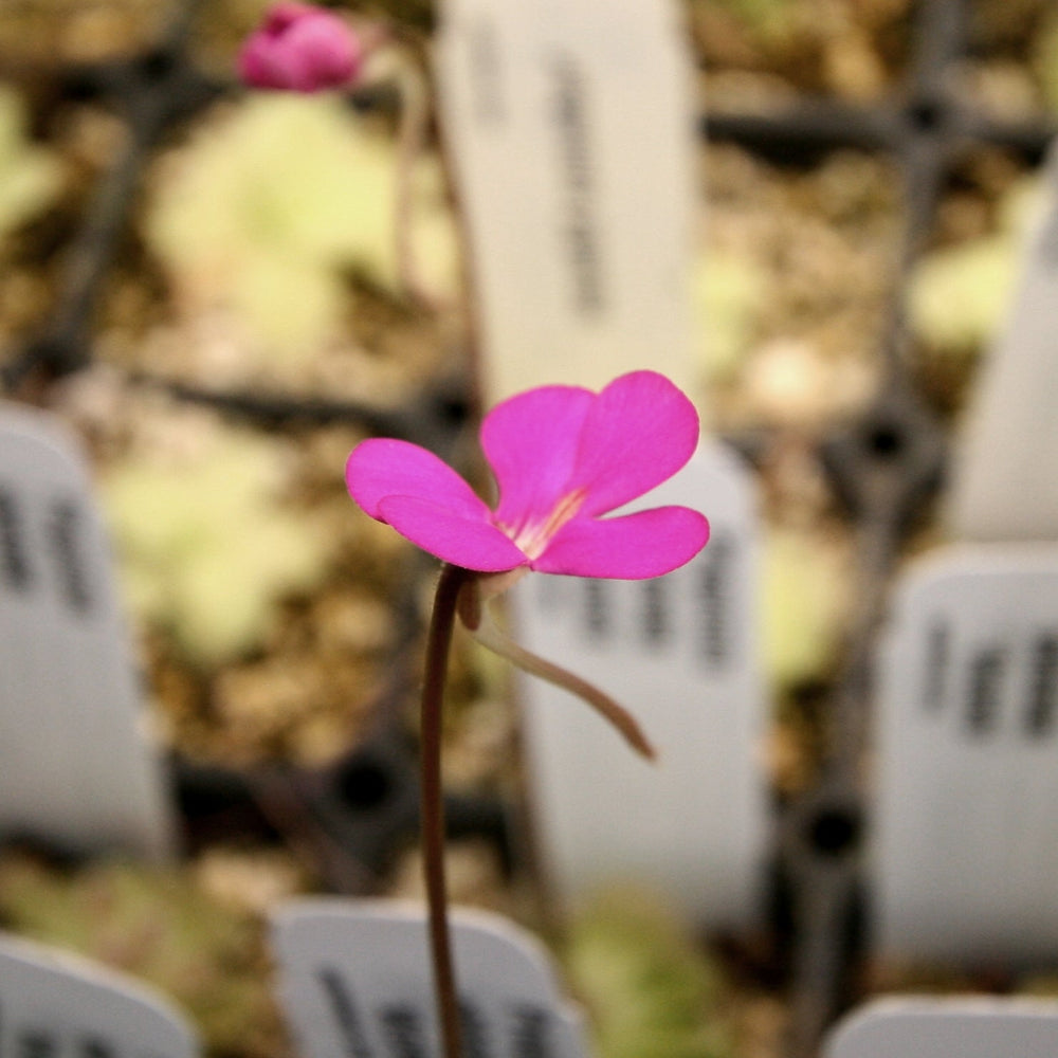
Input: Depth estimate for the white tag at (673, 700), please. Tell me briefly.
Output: Close to 216 mm.
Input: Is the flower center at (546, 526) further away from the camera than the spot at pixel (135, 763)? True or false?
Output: false
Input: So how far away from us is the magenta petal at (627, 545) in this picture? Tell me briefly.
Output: Approximately 135 mm.
